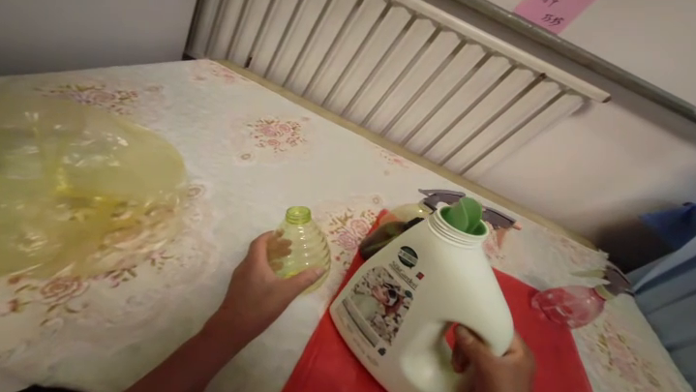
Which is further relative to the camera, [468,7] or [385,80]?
[385,80]

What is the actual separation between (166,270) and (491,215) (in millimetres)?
484

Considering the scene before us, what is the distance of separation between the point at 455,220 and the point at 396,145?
2.476 feet

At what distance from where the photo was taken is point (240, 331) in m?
0.324

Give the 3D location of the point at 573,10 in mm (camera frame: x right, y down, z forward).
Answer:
(565, -610, 652)

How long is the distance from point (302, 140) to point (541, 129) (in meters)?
0.714

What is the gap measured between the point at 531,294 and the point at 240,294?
639 mm

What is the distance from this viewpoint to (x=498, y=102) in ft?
2.803

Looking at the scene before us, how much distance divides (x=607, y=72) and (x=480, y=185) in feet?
1.889

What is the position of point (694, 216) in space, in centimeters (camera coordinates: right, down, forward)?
(102.2, 7.7, 89.3)

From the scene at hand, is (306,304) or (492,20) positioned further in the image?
(492,20)

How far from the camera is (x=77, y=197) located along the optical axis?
1.485 ft

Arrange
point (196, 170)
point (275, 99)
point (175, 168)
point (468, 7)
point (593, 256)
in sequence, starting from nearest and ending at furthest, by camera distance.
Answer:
point (175, 168)
point (196, 170)
point (468, 7)
point (275, 99)
point (593, 256)

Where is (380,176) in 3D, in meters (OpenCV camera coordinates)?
(0.087, -0.071, 0.821)

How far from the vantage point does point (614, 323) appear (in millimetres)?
776

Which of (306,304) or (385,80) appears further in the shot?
(385,80)

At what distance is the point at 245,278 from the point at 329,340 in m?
0.183

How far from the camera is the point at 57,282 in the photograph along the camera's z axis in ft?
1.250

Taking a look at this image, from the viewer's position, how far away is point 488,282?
323 millimetres

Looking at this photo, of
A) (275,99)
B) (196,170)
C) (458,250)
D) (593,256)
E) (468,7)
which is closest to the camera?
(458,250)

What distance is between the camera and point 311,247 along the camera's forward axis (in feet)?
1.219

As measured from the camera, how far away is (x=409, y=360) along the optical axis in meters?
0.381

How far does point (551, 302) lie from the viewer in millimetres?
676
